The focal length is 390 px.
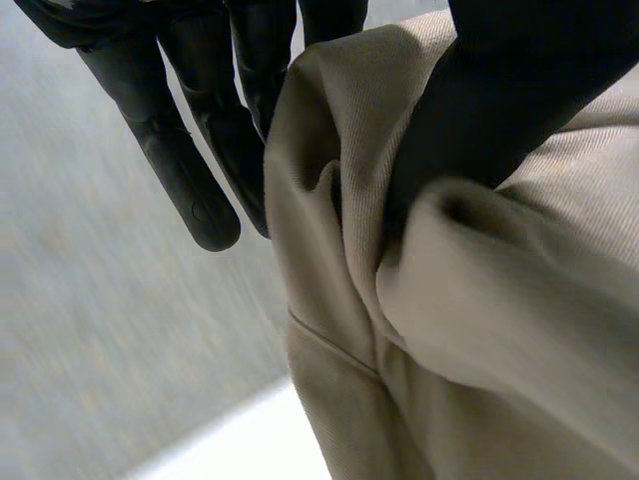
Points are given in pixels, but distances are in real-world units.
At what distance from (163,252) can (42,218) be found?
0.186 m

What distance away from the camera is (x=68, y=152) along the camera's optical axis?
2.057ft

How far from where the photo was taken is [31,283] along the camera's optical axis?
60.4 centimetres

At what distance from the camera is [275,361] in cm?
76.2

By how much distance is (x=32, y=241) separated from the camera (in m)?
0.605

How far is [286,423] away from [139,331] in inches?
12.28

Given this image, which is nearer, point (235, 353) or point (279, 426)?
point (279, 426)

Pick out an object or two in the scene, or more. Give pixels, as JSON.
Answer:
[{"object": "tan fabric", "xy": [480, 329]}]

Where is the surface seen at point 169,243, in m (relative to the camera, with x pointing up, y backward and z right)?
(0.000, -0.687, -0.266)

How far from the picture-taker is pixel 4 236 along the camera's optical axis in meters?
0.591

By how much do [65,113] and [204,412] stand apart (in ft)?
1.779

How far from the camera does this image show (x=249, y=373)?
73.7 centimetres

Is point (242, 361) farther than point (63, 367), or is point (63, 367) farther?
point (242, 361)

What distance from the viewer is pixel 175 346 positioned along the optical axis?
2.259ft

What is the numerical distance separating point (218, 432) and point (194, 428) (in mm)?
68

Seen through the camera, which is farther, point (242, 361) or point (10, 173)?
point (242, 361)

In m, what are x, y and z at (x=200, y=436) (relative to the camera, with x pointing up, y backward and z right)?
(-0.289, -0.583, -0.180)

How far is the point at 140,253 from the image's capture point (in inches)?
26.31
